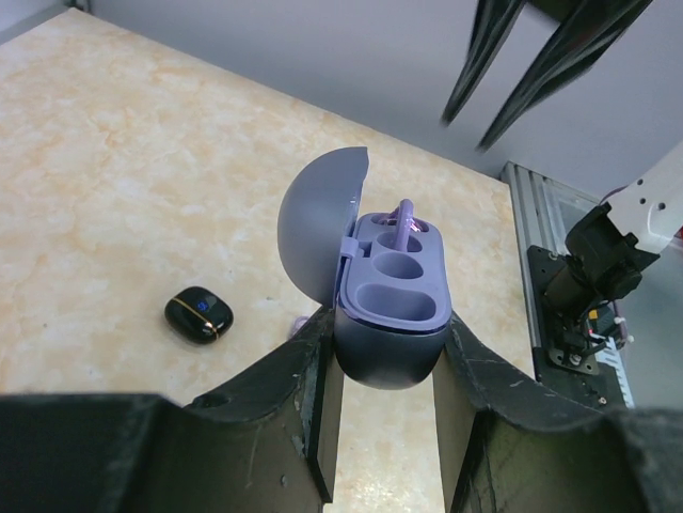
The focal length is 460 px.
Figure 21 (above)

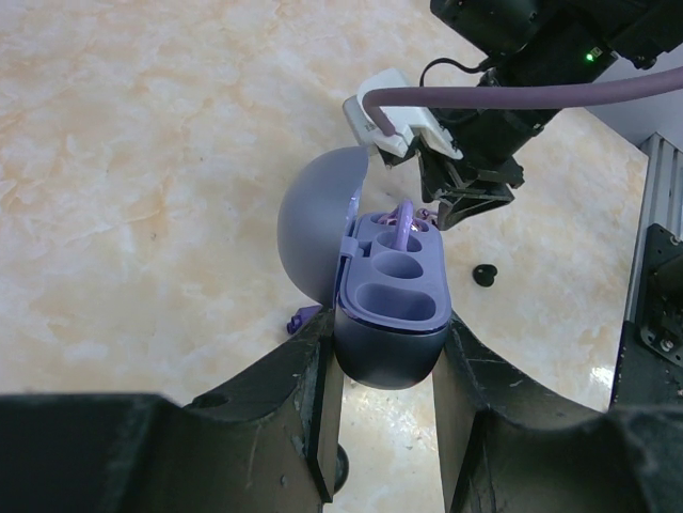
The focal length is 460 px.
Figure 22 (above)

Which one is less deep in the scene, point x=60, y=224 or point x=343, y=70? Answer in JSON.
{"answer": "point x=60, y=224"}
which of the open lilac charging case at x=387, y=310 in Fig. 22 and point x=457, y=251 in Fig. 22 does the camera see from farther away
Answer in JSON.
{"answer": "point x=457, y=251 in Fig. 22"}
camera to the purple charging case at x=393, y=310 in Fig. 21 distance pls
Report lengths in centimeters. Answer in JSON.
{"answer_cm": 11}
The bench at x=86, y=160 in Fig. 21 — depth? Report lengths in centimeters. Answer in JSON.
{"answer_cm": 51}
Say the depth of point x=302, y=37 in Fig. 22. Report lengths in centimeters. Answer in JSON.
{"answer_cm": 54}
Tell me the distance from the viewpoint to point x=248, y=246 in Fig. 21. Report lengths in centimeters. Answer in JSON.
{"answer_cm": 50}
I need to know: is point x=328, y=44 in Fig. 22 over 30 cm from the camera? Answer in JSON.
{"answer": true}
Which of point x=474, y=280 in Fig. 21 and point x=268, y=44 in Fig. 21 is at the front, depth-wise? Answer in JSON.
{"answer": "point x=474, y=280 in Fig. 21"}
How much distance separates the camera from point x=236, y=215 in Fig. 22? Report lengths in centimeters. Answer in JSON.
{"answer_cm": 41}
